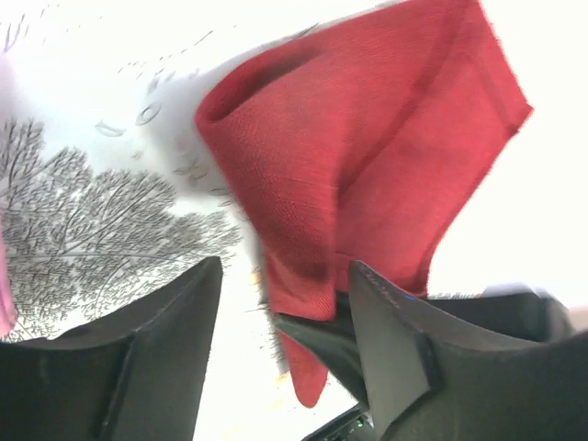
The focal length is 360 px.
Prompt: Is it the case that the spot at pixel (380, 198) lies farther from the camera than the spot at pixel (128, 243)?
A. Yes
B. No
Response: A

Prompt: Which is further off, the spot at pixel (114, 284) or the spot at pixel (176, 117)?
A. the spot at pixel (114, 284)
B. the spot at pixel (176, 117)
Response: A

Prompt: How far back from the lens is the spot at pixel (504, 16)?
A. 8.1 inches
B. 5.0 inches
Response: A

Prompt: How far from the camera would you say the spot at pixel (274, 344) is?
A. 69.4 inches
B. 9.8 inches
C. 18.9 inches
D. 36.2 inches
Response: B

